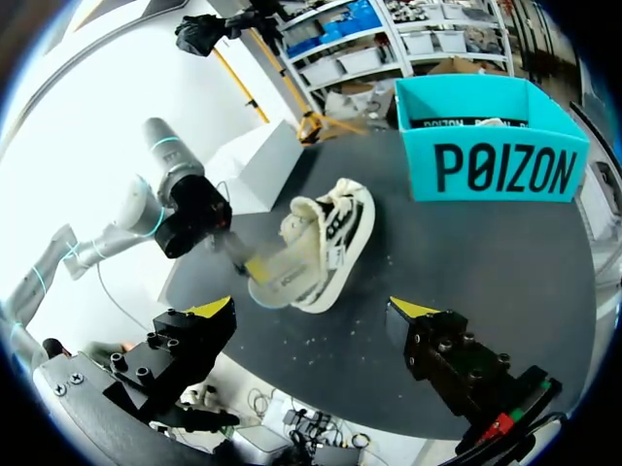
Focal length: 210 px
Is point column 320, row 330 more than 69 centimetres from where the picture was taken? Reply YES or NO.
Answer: NO
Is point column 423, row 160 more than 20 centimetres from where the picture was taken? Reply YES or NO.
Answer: YES
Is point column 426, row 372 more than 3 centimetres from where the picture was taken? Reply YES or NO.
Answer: YES
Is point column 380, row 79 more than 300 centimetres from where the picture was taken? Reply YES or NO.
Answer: NO
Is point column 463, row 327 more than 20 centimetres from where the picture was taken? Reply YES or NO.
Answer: NO
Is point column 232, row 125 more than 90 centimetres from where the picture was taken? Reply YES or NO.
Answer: YES
